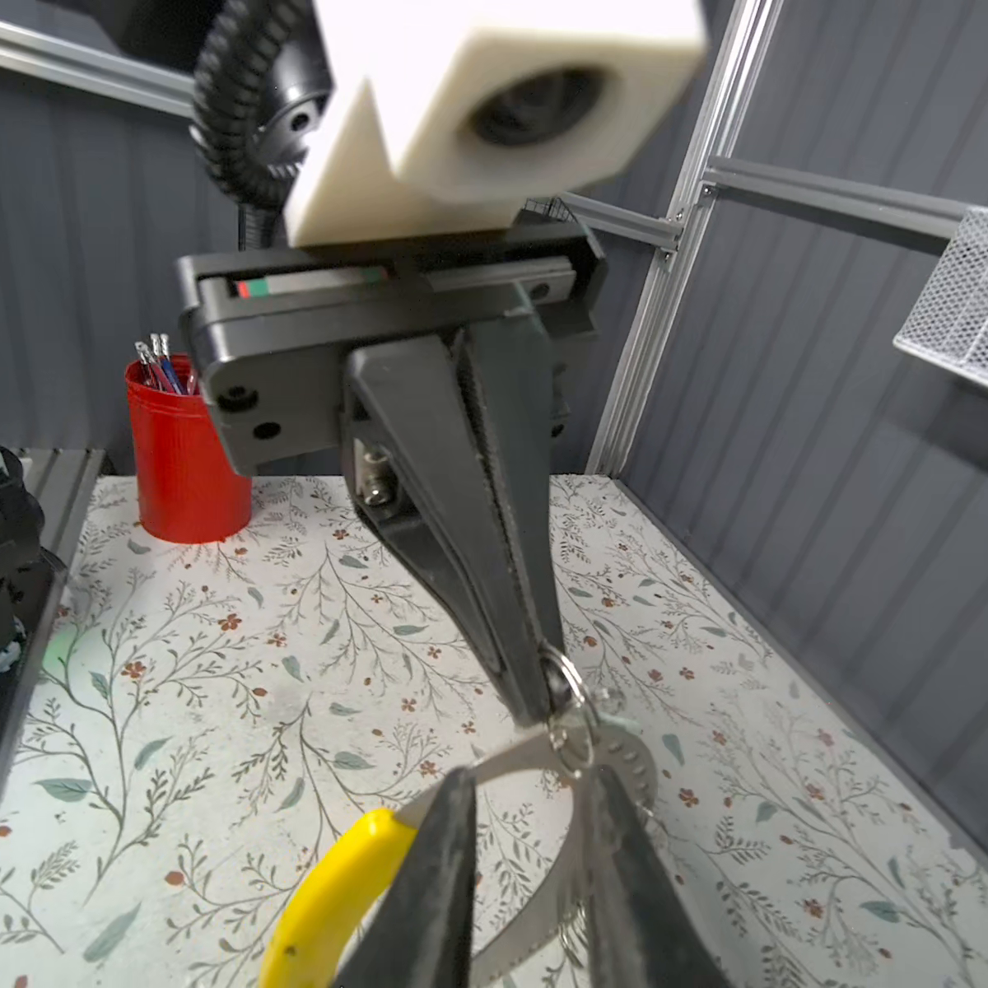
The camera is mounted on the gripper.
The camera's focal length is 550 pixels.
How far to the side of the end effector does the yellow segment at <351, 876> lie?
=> Left 31 mm.
